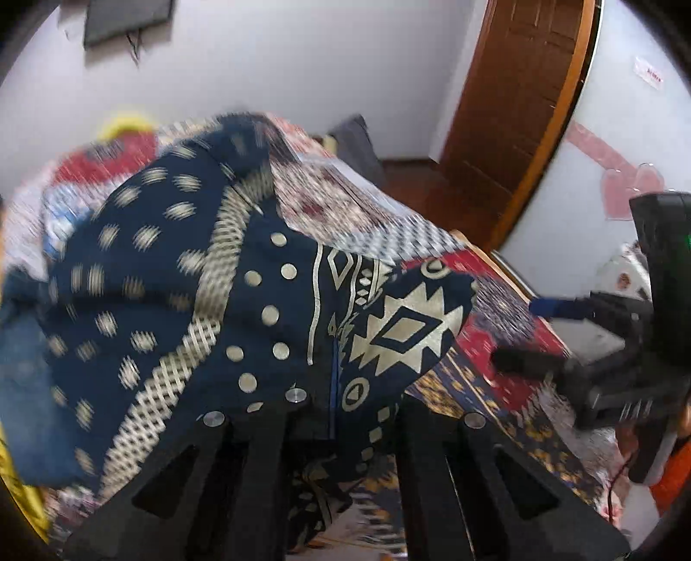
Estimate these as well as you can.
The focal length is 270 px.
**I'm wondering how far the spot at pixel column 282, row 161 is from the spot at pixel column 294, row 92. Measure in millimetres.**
They're about 971 mm apart.

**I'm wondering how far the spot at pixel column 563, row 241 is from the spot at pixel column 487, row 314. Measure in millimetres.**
They're about 969 mm apart.

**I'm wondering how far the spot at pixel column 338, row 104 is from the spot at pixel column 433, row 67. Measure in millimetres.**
They're about 801 mm apart.

